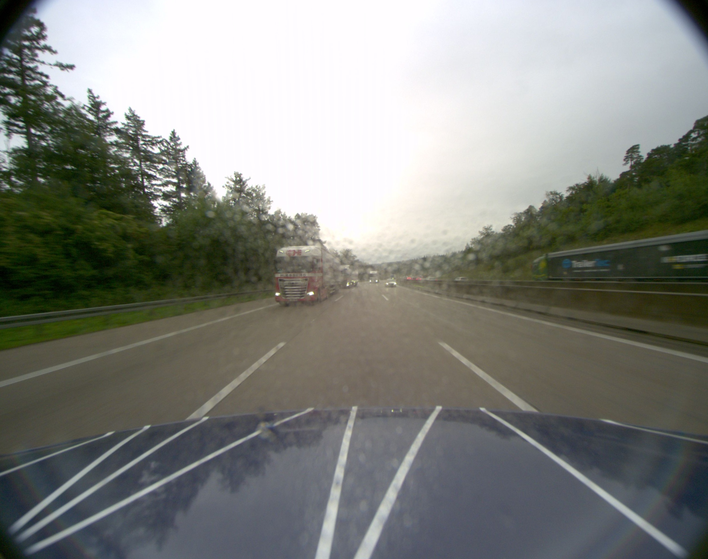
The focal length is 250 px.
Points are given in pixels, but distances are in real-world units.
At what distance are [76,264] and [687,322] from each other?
2197 centimetres

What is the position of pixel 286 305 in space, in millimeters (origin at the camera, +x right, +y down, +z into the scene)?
(-4465, 1497, 16073)

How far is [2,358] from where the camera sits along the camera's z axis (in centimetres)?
596

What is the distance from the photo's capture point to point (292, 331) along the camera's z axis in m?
8.20

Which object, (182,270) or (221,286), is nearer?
(182,270)

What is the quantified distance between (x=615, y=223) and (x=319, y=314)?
2025 inches

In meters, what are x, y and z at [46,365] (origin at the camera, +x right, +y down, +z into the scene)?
(-6.66, 1.78, 5.36)

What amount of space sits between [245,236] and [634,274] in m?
33.4

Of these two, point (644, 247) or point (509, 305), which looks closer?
point (509, 305)

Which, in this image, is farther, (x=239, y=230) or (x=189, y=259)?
(x=239, y=230)

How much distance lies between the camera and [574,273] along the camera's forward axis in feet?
80.0

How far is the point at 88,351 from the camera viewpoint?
6.43 metres

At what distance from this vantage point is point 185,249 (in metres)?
22.0

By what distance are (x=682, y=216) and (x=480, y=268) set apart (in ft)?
155

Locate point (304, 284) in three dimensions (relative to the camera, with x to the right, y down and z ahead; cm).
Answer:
(-301, 16, 1463)

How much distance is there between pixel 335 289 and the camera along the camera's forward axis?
1001 inches

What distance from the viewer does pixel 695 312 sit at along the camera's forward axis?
5.22 metres

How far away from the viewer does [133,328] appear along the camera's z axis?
9545 mm

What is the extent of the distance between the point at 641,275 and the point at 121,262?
35676mm

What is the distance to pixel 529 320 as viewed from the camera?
29.8ft

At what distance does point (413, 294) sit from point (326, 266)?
30.0 feet

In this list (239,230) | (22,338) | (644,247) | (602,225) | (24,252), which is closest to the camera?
(22,338)

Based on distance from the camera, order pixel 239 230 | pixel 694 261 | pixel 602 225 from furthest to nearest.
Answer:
pixel 602 225
pixel 239 230
pixel 694 261
